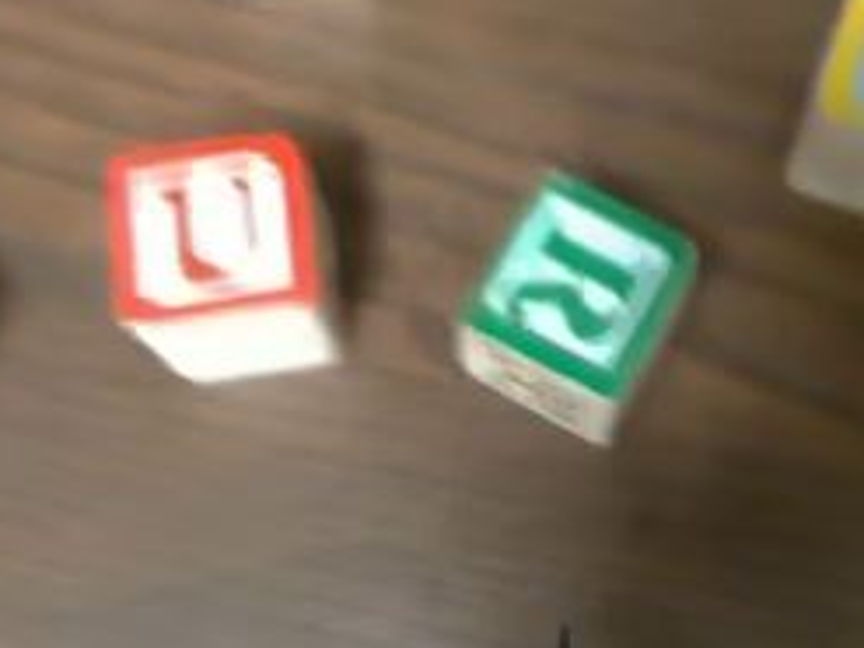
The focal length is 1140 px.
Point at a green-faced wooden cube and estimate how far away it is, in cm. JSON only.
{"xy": [578, 295], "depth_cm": 17.8}
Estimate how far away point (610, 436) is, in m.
0.200
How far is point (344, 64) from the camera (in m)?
0.225
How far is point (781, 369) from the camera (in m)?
0.205
